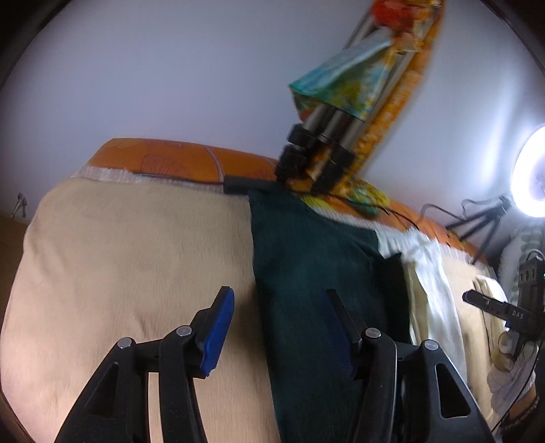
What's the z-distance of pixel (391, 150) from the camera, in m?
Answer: around 0.26 m
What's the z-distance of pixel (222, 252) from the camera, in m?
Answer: around 0.16 m
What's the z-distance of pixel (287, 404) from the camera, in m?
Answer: around 0.10 m
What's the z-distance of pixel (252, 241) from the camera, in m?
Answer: around 0.18 m
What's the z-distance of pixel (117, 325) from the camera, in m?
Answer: around 0.10 m
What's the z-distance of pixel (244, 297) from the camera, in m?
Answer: around 0.15 m
